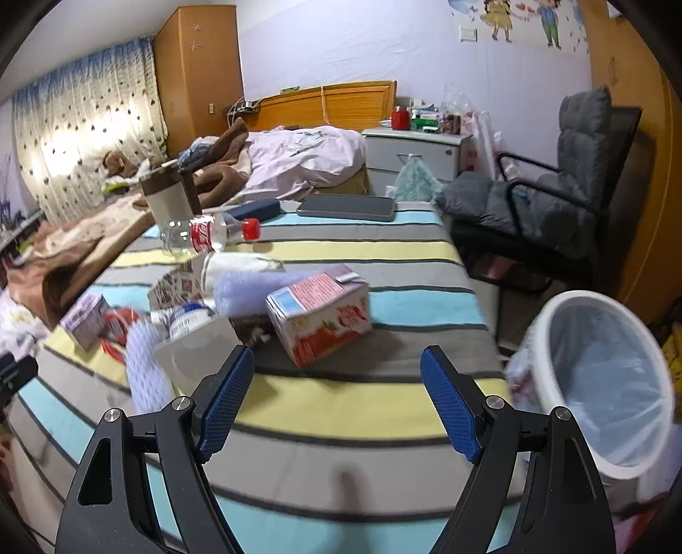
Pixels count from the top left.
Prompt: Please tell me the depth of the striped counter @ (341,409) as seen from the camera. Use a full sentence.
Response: From the viewpoint of this photo, the striped counter @ (341,409) is 163 mm away.

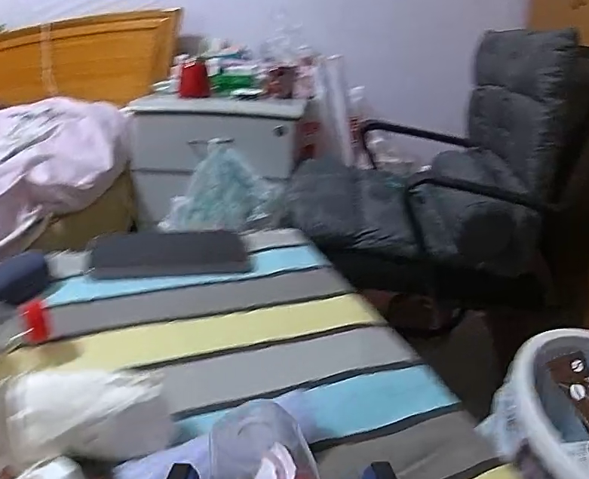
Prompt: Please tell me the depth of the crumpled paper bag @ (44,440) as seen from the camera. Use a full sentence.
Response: From the viewpoint of this photo, the crumpled paper bag @ (44,440) is 191 mm away.

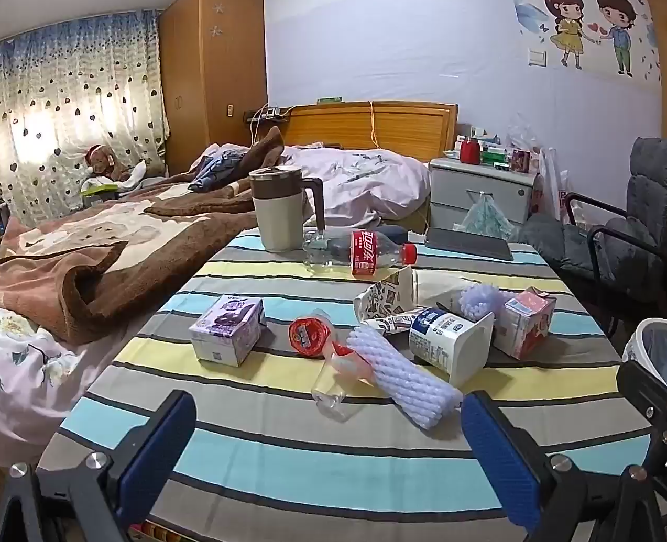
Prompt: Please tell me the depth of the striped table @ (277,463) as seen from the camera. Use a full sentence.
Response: From the viewpoint of this photo, the striped table @ (277,463) is 190 mm away.

